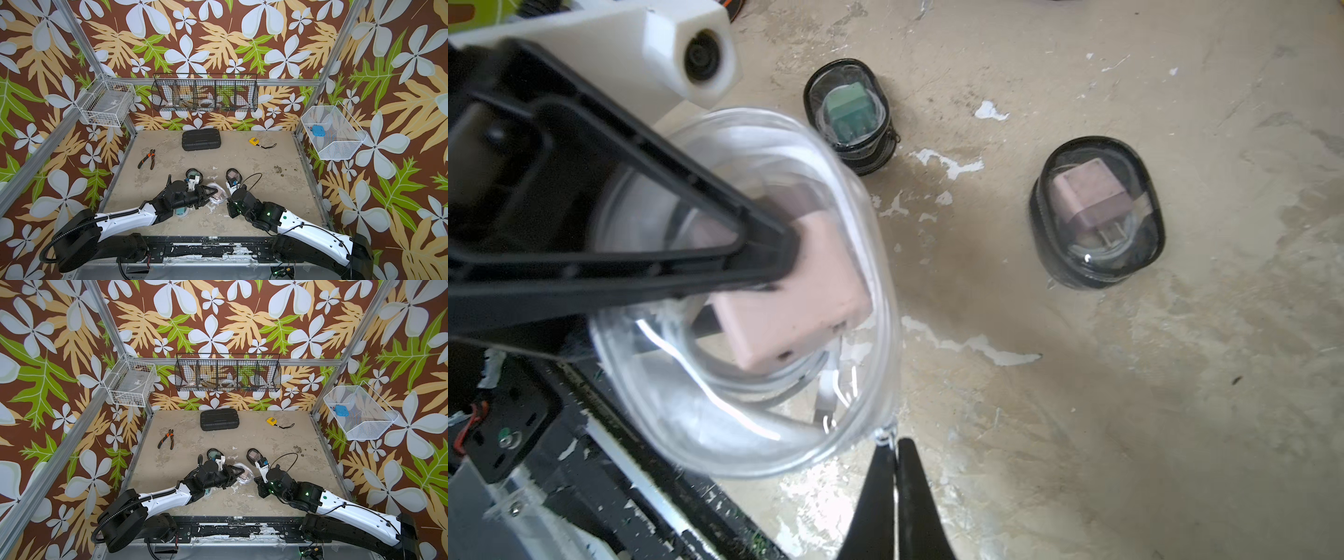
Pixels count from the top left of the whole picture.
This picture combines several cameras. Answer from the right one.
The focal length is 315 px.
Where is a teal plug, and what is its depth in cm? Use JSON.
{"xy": [848, 108], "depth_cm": 29.1}
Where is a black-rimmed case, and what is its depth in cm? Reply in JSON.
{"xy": [869, 160], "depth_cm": 28.9}
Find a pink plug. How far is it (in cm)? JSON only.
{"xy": [797, 311], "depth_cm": 8.8}
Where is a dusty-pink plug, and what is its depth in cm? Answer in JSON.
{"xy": [1083, 203], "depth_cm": 22.5}
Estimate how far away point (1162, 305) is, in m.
0.224
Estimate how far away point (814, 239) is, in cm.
9.3
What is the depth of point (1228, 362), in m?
0.207
